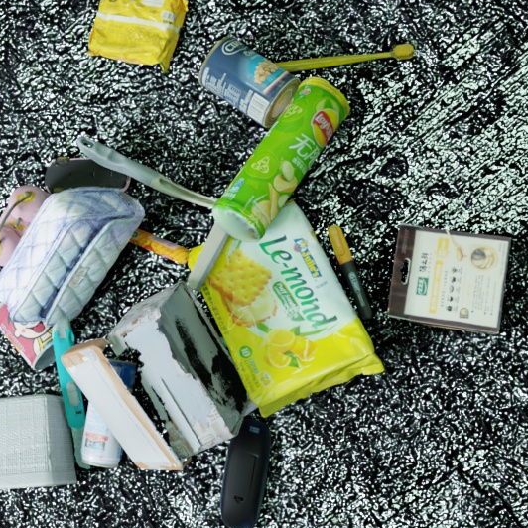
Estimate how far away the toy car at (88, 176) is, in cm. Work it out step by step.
Edges: (44, 182), (132, 179)
Actual span across the line of sight ≈ 11.9 cm
Span in the image = √((132 − 44)² + (182 − 179)²) = 88 px
Focal length ≈ 910 px
Distance = focal length × actual span / span in the image = 910 × 11.9 / 88 = 123.1 cm
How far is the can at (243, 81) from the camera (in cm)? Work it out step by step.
Edges: (208, 53), (287, 106)
Actual span across the line of sight ≈ 12.3 cm
Span in the image = √((287 − 208)² + (106 − 53)²) = 95 px
Distance = focal length × actual span / span in the image = 910 × 12.3 / 95 = 117.8 cm
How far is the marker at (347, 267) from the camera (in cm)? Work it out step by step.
Edges: (332, 225), (369, 321)
Actual span across the line of sight ≈ 12.7 cm
Span in the image = √((369 − 332)² + (321 − 225)²) = 103 px
Distance = focal length × actual span / span in the image = 910 × 12.7 / 103 = 112.2 cm
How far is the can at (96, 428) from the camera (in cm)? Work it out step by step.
Edges: (116, 360), (98, 467)
Actual span across the line of sight ≈ 13.9 cm
Span in the image = √((116 − 98)² + (467 − 360)²) = 109 px
Distance = focal length × actual span / span in the image = 910 × 13.9 / 109 = 116.0 cm
